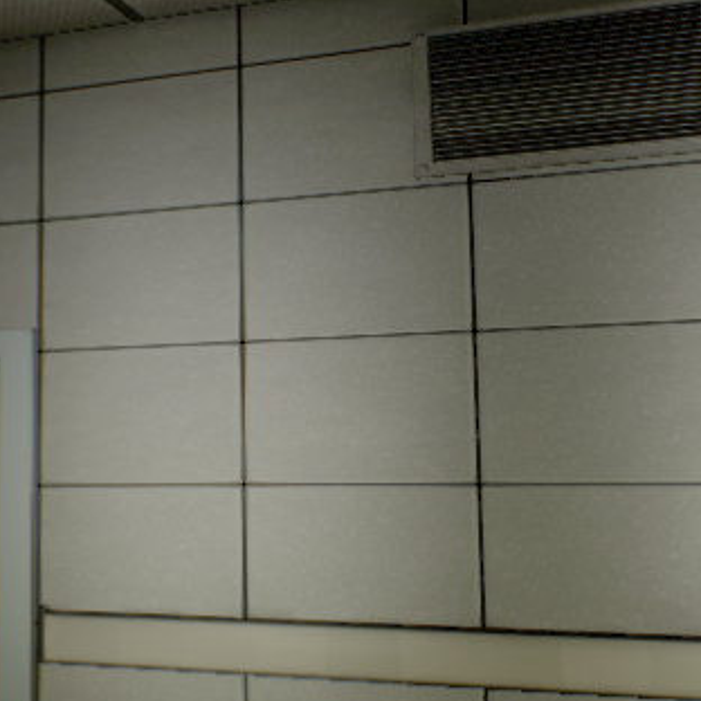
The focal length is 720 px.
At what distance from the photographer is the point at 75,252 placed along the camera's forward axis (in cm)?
281

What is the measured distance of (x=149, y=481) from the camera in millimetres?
2661

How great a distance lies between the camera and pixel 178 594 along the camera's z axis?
8.54ft

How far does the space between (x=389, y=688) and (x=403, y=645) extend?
18cm

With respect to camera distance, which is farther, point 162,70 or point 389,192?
point 162,70

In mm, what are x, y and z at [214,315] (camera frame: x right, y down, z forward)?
(-456, -124, 2603)

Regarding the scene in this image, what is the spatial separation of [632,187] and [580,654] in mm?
1425

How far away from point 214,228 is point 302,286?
0.40 metres

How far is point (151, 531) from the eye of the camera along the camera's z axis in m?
2.65

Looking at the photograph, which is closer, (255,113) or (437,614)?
(437,614)

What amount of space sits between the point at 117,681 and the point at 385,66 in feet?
7.61

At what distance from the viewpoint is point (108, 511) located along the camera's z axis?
2.71 metres

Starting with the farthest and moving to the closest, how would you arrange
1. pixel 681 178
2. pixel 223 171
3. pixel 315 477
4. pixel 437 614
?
pixel 223 171, pixel 315 477, pixel 437 614, pixel 681 178

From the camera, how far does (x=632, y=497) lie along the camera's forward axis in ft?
6.86

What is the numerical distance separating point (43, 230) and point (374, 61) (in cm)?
139

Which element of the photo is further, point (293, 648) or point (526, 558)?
point (293, 648)

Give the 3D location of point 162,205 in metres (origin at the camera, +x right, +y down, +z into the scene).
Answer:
(-0.65, -0.52, 2.69)

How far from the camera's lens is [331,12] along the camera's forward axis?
8.20ft

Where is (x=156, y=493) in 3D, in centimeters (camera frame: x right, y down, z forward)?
(-66, 50, 265)

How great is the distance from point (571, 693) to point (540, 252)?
4.39ft

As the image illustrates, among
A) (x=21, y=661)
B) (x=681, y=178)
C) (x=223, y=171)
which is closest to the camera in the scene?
(x=681, y=178)

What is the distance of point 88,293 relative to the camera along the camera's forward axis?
9.13ft

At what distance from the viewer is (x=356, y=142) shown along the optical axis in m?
2.45
